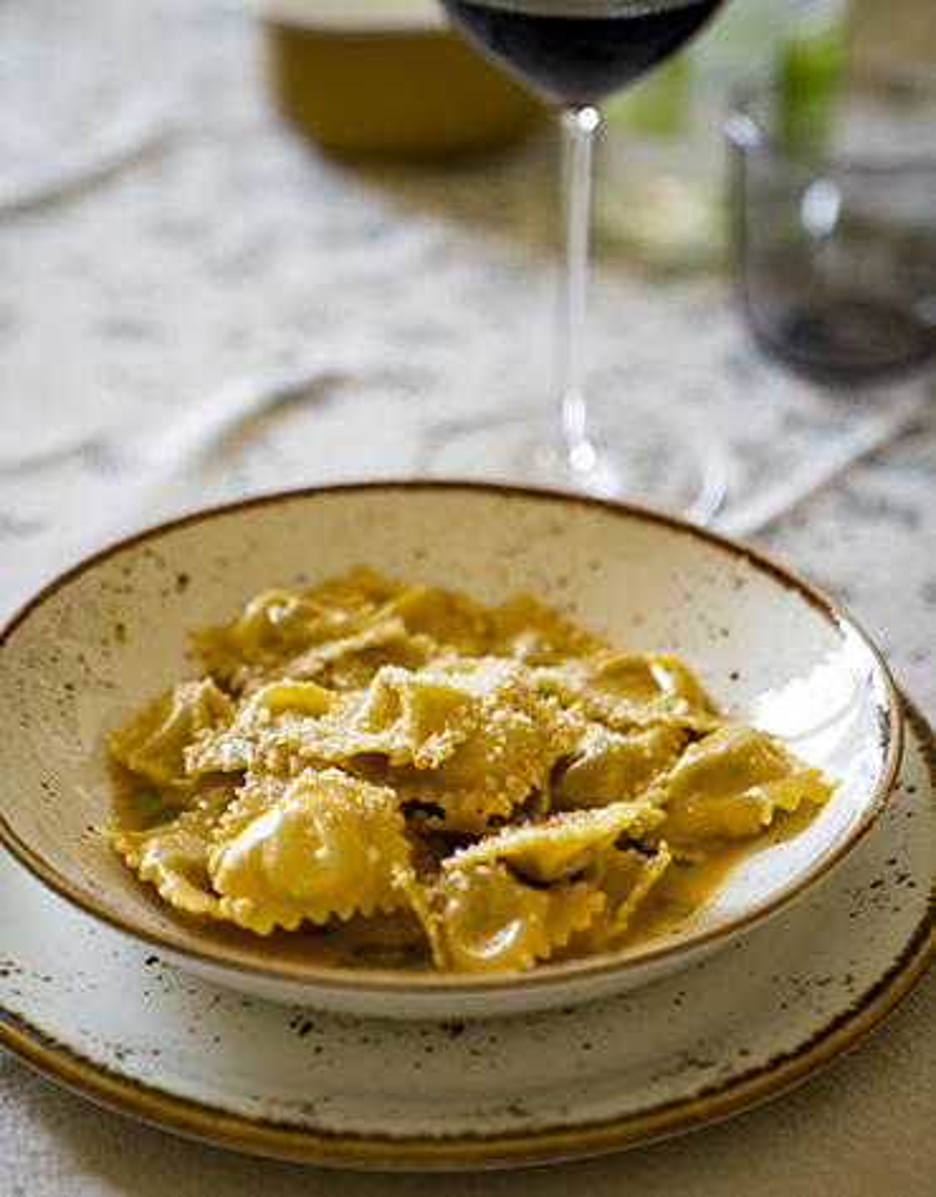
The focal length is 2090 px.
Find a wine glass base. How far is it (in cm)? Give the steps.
Pixel: (610, 474)
Edge pixels: (423, 444), (727, 474)
Size in the image = √((727 - 423)² + (474 - 444)²) = 305 px
Real size ≈ 9.0 cm
Distance from the camera = focal length × real size / size in the image = 2090 × 9.0 / 305 = 61.7 cm
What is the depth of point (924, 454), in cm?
61.4
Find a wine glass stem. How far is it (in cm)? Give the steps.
Pixel: (575, 282)
Edge pixels: (572, 471), (578, 110)
Size in the image = √((578 - 572)² + (471 - 110)²) = 361 px
Real size ≈ 10.3 cm
Distance from the camera = focal length × real size / size in the image = 2090 × 10.3 / 361 = 59.6 cm
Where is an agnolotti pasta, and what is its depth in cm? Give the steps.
Pixel: (438, 780)
Edge pixels: (115, 765), (823, 795)
Size in the image = √((823 - 115)² + (795 - 765)²) = 709 px
Real size ≈ 14.9 cm
Distance from the camera = focal length × real size / size in the image = 2090 × 14.9 / 709 = 43.9 cm
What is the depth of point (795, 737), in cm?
45.2
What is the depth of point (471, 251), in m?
0.725
